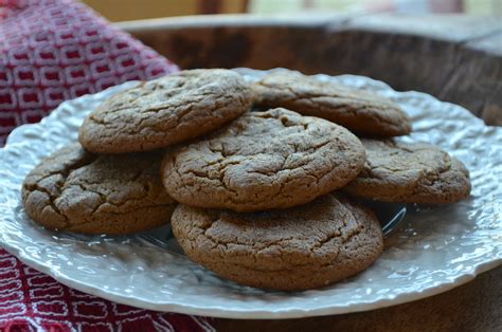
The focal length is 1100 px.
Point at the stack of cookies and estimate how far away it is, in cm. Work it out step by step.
Location: (245, 173)
Opposite edges: (35, 170), (467, 180)
Apparent size = √((467 - 35)² + (180 - 170)²) = 432 px
Real size ≈ 17.7 cm
Depth = focal length × real size / apparent size = 1100 × 17.7 / 432 = 45.1 cm
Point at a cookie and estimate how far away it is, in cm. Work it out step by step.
Location: (282, 242)
Opposite edges: (178, 240), (381, 244)
Apparent size = √((381 - 178)² + (244 - 240)²) = 203 px
Real size ≈ 7.7 cm
Depth = focal length × real size / apparent size = 1100 × 7.7 / 203 = 41.7 cm
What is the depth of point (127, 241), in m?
0.46
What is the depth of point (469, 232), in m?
0.46
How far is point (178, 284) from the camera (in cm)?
42.3
